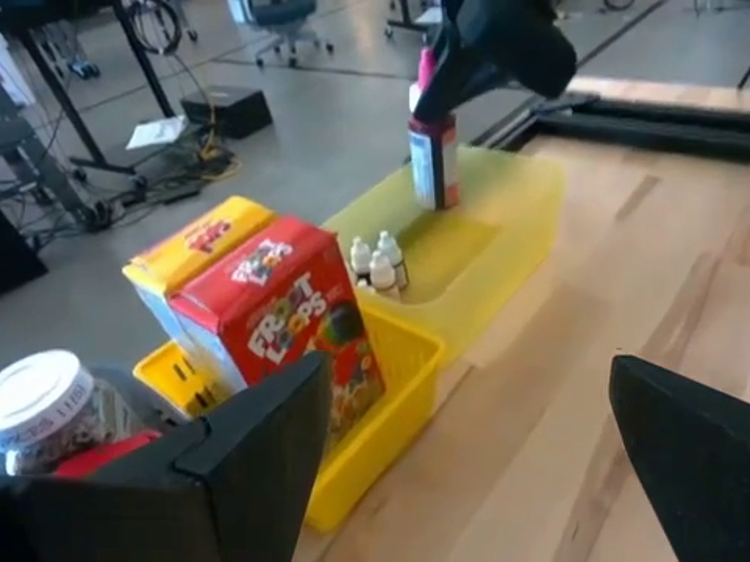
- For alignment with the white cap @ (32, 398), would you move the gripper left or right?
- left
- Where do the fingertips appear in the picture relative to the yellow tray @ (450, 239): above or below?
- below
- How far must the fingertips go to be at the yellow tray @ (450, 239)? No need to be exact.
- 13 inches
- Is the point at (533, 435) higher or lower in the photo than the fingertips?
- lower
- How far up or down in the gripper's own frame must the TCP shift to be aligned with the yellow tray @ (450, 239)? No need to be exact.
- 2 inches down
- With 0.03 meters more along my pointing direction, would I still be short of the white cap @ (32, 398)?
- yep
